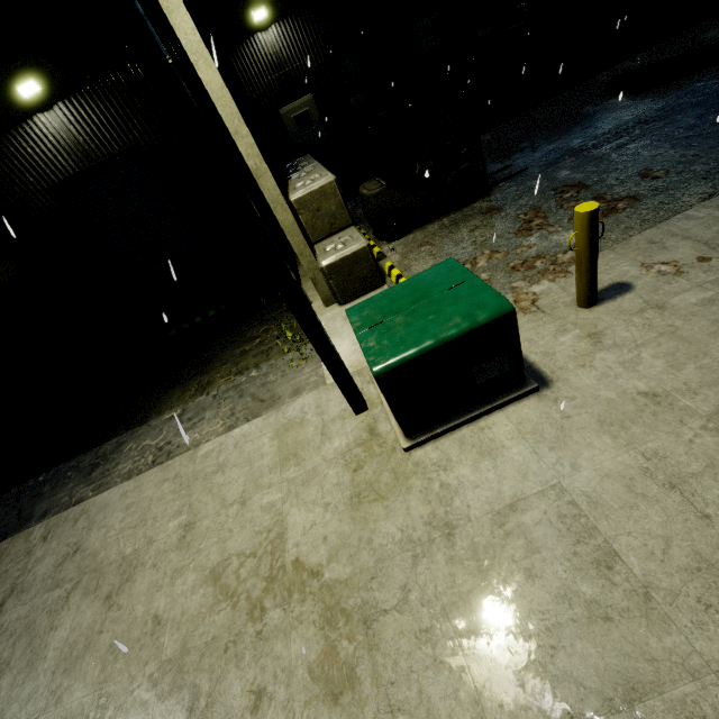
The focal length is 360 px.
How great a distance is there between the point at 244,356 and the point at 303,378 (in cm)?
234

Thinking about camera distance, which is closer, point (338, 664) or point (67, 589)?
point (338, 664)

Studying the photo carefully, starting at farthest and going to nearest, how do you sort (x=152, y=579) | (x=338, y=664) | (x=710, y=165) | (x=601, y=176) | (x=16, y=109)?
1. (x=16, y=109)
2. (x=601, y=176)
3. (x=710, y=165)
4. (x=152, y=579)
5. (x=338, y=664)

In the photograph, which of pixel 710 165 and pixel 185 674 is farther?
pixel 710 165

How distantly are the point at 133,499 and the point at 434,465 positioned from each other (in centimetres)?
410

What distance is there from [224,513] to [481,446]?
2.91 metres

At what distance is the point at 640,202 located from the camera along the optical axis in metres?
5.53

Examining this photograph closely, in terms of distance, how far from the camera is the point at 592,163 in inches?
279

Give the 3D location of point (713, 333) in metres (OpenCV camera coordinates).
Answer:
(3.32, -0.25, 3.37)

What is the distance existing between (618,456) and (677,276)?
250 cm

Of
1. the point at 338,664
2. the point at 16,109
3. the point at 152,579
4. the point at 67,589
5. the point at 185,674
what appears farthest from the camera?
the point at 16,109

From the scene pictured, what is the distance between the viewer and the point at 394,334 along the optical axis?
134 inches

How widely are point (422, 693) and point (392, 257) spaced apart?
6.68 metres

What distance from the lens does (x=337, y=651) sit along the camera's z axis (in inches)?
106

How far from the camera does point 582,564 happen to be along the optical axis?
2.50m

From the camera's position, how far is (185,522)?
13.7 ft

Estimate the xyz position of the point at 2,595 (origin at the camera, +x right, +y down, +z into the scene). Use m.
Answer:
(-4.43, 2.94, 4.47)

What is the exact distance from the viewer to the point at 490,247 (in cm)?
627

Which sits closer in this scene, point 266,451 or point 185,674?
point 185,674

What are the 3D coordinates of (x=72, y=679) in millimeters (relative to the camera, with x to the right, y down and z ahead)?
(-2659, 2961, 3330)

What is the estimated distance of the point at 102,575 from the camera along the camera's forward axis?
409cm

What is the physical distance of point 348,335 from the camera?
243 inches

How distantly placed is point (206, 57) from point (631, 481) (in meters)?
6.71
